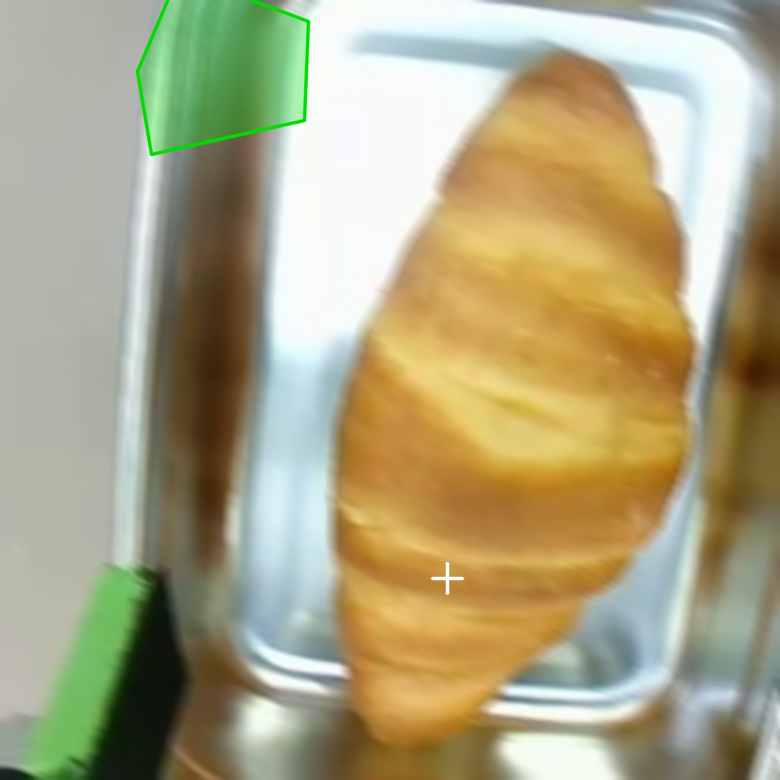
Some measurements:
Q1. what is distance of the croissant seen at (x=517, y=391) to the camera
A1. Approximately 20.4 cm.

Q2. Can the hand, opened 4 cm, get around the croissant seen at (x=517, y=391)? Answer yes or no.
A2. no

